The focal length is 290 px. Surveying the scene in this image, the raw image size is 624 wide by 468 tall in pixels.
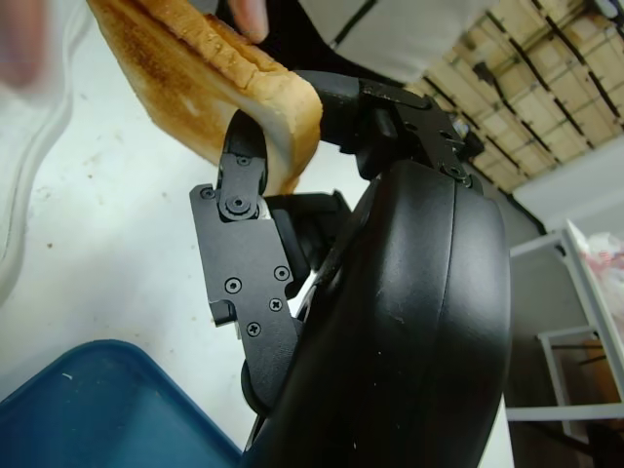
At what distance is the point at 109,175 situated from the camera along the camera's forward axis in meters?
0.25

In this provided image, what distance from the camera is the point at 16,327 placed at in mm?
181

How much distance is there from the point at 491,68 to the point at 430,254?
3372 millimetres

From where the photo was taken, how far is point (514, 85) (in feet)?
8.57

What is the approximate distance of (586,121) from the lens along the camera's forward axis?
2.55 meters

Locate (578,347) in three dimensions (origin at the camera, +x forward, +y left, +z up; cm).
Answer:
(209.0, -202.8, -87.0)

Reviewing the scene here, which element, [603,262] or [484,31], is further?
[484,31]

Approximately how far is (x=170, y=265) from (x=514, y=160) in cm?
367.9

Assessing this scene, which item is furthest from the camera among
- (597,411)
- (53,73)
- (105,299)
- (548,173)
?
(548,173)

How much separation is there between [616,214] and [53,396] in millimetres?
4356

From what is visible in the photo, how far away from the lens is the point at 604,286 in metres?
1.07

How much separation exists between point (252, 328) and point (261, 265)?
0.050 feet

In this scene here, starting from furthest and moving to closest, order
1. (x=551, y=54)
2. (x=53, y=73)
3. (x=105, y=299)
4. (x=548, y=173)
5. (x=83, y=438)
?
(x=548, y=173)
(x=551, y=54)
(x=53, y=73)
(x=105, y=299)
(x=83, y=438)

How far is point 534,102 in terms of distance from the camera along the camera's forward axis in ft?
8.60

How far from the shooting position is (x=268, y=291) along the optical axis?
72 mm

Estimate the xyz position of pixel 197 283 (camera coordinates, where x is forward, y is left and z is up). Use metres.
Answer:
(0.254, 0.090, -0.047)

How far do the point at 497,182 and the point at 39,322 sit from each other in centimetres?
389.2

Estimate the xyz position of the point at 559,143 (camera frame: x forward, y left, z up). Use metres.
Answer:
(2.756, -2.460, 0.812)

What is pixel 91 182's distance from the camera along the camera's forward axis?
0.24 m

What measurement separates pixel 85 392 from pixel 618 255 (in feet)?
5.37

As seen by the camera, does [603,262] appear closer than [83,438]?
No

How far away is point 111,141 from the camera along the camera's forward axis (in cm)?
25.9

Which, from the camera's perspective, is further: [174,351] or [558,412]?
[558,412]
